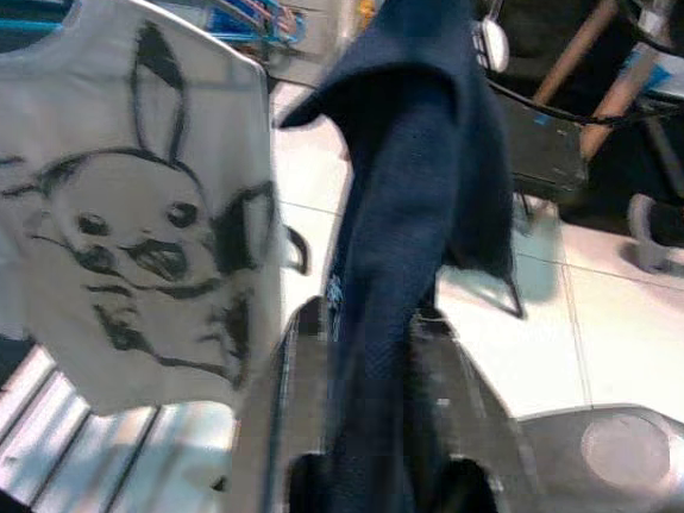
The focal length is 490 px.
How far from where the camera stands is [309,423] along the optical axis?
71 mm

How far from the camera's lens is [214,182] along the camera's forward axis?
1.558ft

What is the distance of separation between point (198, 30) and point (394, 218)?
35.0 centimetres

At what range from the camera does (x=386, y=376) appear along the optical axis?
3.38 inches

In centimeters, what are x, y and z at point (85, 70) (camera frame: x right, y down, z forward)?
(-20.7, -14.9, 37.8)

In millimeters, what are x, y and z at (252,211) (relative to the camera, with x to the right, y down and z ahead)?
(-92, -47, 493)

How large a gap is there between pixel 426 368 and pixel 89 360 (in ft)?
2.15

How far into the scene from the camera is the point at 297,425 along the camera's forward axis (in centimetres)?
7.0

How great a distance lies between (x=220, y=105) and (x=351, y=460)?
394 millimetres

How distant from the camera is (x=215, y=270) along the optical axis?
1.794 ft

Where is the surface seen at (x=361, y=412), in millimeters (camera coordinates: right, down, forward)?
(3, 27, 86)

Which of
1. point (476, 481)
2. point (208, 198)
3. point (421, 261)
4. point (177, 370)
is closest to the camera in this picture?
point (476, 481)

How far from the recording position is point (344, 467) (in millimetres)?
85

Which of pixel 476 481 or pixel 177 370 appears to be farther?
pixel 177 370

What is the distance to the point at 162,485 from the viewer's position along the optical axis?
860 millimetres

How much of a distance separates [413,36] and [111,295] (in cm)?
53.6

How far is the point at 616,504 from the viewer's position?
1.089 feet

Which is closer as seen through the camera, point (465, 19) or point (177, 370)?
point (465, 19)

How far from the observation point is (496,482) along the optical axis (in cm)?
6.4

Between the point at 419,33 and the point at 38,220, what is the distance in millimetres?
477

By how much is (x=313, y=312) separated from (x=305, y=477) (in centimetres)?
3.0

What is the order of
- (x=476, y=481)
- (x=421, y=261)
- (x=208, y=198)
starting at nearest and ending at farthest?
(x=476, y=481) → (x=421, y=261) → (x=208, y=198)

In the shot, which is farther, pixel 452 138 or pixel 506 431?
pixel 452 138
